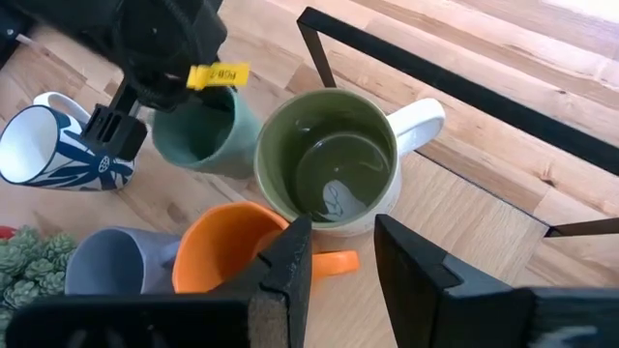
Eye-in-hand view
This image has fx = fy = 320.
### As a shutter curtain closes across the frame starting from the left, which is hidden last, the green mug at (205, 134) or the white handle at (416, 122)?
The white handle

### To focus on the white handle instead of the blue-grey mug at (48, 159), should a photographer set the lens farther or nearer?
Nearer

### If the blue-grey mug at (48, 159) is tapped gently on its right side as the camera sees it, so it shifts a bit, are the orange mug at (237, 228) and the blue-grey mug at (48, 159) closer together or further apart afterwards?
Further apart

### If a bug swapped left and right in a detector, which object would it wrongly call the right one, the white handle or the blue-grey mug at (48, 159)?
The blue-grey mug

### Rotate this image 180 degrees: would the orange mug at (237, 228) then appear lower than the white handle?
No

